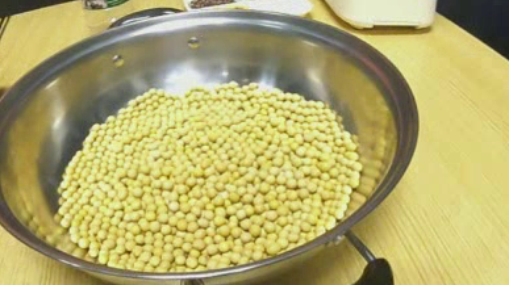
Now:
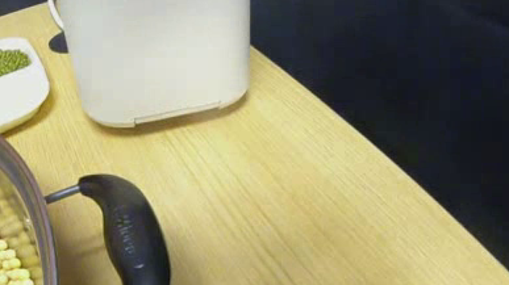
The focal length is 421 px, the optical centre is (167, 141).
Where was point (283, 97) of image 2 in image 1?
[455, 33]
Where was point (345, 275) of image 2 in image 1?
[484, 99]
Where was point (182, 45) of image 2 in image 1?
out of view
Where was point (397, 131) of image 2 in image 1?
out of view
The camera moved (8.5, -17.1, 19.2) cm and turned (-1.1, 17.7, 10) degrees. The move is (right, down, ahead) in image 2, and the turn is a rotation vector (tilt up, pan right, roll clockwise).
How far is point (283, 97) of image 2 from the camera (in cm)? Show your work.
Same point in image 1: (455, 33)
Lens distortion: too large to triangulate
Estimated depth: about 31.8 cm
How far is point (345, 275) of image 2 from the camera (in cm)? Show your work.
Same point in image 1: (484, 99)
Lens distortion: too large to triangulate
Estimated depth: about 19.4 cm
